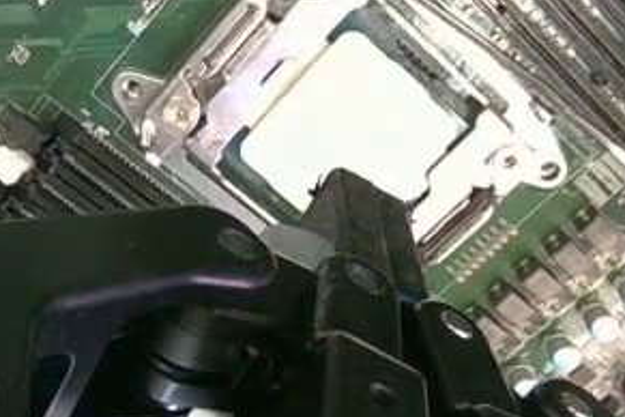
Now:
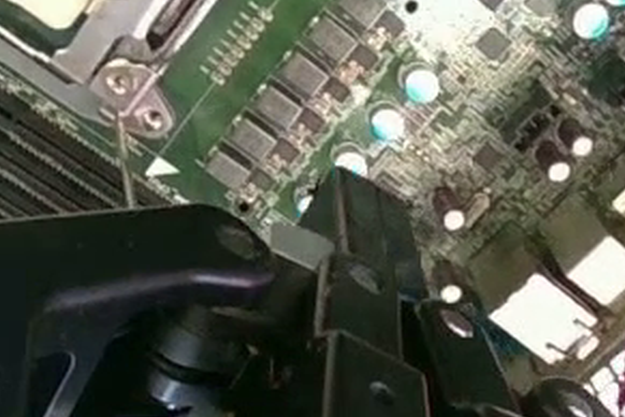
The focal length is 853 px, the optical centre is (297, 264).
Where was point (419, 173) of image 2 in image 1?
[615, 359]
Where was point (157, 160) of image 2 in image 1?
hidden
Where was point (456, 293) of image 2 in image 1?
out of view
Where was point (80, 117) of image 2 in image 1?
hidden
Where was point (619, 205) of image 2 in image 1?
out of view
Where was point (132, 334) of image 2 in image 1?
on the gripper
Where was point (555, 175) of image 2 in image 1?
out of view
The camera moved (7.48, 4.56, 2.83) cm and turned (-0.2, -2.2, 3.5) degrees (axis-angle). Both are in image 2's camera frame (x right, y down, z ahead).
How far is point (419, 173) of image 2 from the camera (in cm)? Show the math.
Same point in image 1: (615, 359)
Lens distortion: small
Corrected for the turn = (615, 359) rotated by (0.2, 2.2, -3.5) degrees = (658, 337)
Disparity in x = 658 - 419 = 239 px
Pixels from centre = 658 - 297 = 361 px
Depth = (focal length * move right - pixels from centre * move ahead) / disparity = (853 * 7.48 - 361 * 2.83) / 239 = (6380.44 - 1021.63) / 239 = 5358.81 / 239 = 22.4 cm
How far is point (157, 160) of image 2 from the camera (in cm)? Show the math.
Same point in image 1: hidden, so can't triangulate
Depth ~ 22.1 cm
